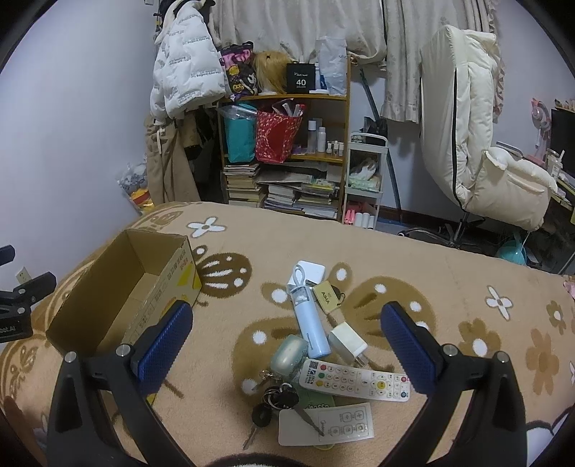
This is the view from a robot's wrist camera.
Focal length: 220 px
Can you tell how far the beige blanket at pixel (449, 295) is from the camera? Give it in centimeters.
About 33.0cm.
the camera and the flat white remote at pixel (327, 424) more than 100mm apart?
Yes.
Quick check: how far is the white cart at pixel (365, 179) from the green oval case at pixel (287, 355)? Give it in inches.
About 40.1in.
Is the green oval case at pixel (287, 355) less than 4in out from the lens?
No.
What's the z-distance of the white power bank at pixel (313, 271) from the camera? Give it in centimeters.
About 37.4cm.
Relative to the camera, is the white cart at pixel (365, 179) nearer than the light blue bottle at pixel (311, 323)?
No.
